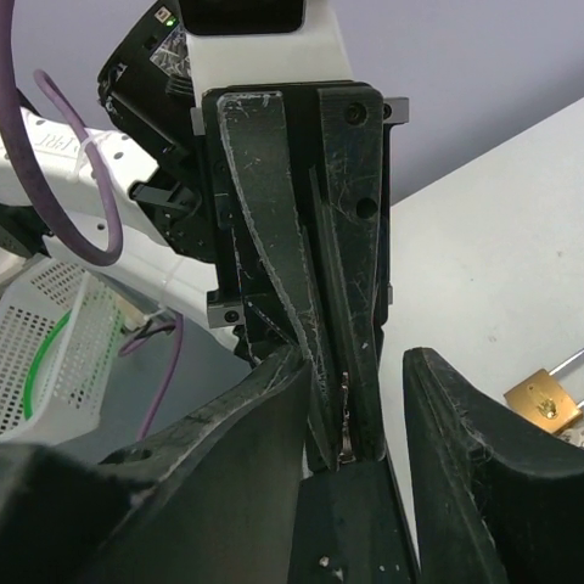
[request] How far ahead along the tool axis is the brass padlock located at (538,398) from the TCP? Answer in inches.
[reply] around 5.7 in
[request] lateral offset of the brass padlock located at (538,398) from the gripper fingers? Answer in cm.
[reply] 15.6 cm right
